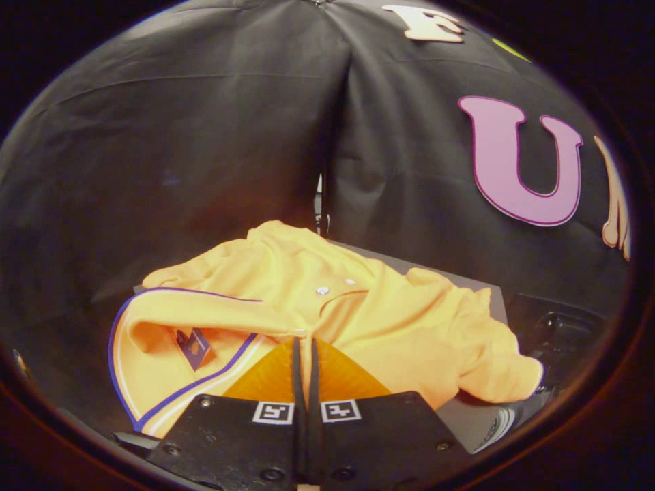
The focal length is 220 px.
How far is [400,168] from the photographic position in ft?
1.541

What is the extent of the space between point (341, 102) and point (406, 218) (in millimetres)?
392

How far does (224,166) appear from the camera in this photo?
1.174ft

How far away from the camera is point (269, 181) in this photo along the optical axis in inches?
17.78

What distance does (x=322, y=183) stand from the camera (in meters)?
0.609

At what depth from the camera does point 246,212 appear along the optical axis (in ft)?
1.447

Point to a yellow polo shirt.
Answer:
[399, 320]

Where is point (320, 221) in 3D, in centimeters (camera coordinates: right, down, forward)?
(-2.1, -8.1, 66.8)

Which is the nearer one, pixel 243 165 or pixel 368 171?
pixel 243 165

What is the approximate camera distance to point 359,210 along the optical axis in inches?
22.53

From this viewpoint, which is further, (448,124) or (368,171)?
(368,171)

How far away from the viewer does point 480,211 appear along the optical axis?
38.7cm

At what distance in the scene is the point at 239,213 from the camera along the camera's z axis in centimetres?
42.8

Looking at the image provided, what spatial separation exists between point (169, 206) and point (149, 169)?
0.085 metres

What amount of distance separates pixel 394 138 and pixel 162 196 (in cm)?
49.3

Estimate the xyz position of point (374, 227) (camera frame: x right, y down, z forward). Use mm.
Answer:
(120, -53, 564)

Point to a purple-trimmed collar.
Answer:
(167, 354)

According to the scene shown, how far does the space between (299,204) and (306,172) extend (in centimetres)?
9.7

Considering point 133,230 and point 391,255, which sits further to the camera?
point 391,255
